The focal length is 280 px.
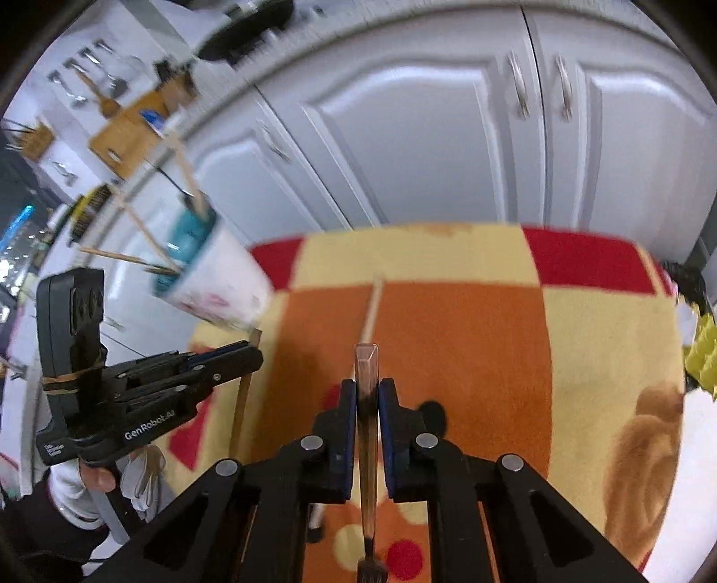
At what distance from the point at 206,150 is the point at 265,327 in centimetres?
51.1

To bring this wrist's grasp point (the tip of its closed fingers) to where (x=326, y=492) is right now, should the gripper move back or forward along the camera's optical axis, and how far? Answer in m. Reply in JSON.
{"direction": "back", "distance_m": 0.062}

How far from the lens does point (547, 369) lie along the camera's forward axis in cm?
16.4

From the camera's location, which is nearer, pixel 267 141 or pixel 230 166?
pixel 267 141

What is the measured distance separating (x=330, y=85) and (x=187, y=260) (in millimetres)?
345

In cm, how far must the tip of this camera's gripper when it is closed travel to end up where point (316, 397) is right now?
11.7

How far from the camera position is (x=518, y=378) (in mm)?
172

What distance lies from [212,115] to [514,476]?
66.2 centimetres

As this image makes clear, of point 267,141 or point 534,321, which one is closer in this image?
point 534,321

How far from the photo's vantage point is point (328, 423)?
8.9 centimetres

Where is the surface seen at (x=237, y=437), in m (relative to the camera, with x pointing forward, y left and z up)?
(0.249, 0.130, -0.124)

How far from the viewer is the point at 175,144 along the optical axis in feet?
0.657

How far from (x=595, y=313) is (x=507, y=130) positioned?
33.0cm

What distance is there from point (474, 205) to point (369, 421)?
19.90 inches

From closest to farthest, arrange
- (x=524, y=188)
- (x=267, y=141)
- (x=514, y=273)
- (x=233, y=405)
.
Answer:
1. (x=514, y=273)
2. (x=233, y=405)
3. (x=524, y=188)
4. (x=267, y=141)

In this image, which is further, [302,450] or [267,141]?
[267,141]

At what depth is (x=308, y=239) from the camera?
0.352m

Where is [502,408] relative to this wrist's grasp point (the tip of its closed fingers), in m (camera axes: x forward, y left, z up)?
(0.038, -0.097, -0.026)

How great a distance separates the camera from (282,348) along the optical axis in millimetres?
279

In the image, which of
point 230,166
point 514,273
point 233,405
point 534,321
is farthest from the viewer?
point 230,166

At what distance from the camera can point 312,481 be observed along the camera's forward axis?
0.069 metres

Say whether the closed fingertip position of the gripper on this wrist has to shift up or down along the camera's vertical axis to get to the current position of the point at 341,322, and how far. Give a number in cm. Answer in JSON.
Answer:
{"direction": "up", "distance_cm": 3.3}

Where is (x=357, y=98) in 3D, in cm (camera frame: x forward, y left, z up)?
(34.0, 0.6, 35.1)

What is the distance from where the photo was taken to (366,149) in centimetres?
43.5

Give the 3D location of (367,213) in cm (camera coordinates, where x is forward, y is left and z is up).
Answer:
(59.5, -1.4, 23.7)

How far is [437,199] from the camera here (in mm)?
500
